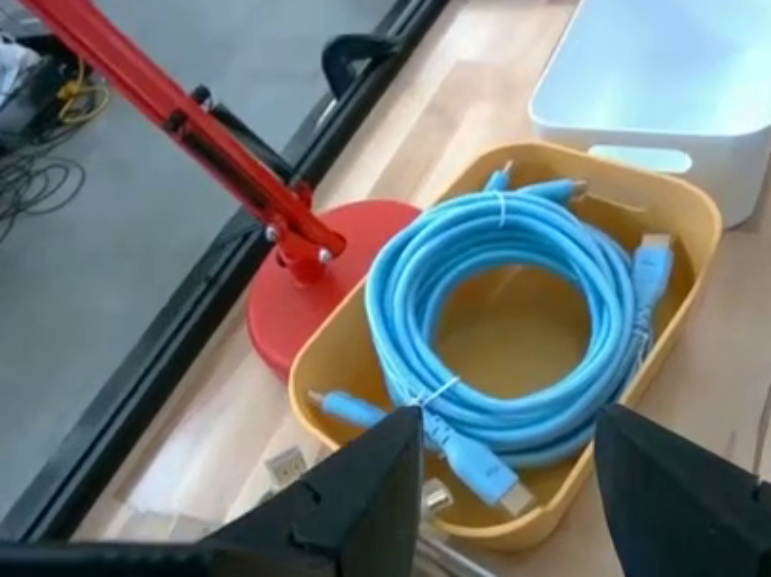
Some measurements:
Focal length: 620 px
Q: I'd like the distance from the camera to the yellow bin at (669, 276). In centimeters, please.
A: roughly 32.1 cm
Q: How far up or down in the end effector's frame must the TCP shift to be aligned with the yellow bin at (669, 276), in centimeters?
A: down by 3.3 cm
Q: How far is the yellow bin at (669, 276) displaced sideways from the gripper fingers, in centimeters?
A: right by 10.5 cm
